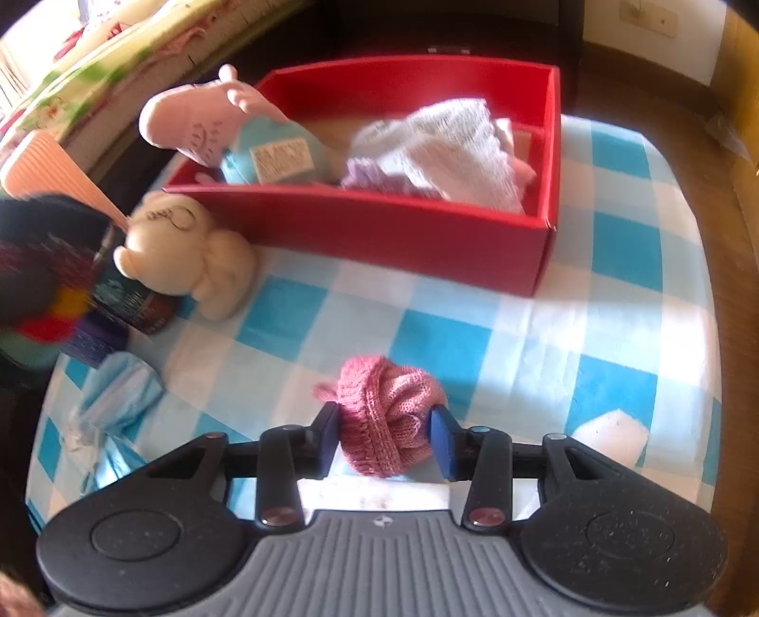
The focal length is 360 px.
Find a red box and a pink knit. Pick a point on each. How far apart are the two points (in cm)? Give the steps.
Red box: pixel (473, 245), depth: about 17.8 cm
Pink knit: pixel (385, 401), depth: about 13.3 cm
Offset across the image: about 8.5 cm
Depth offset = 17.8 - 13.3 = 4.5 cm
Total distance = sqrt(offset across the image^2 + depth offset^2) = sqrt(8.5^2 + 4.5^2) = 9.6 cm
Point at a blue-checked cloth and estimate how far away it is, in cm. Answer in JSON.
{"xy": [617, 328], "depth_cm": 18.2}
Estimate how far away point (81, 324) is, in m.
0.203
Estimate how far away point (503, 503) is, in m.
0.061
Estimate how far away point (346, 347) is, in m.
0.218
